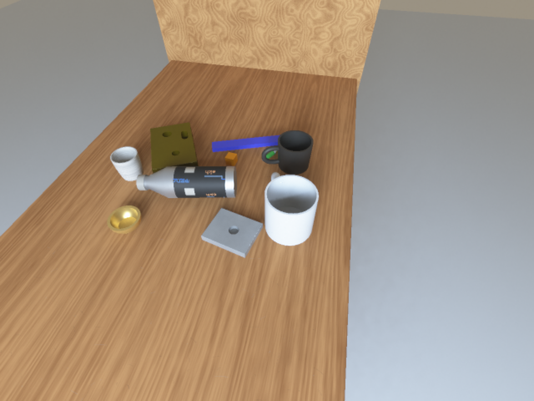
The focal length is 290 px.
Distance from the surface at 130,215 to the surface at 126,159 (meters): 0.14
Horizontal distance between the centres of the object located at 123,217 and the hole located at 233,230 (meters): 0.19
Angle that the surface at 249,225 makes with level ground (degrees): 0
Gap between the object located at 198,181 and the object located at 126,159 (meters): 0.03
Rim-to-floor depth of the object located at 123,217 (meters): 0.02
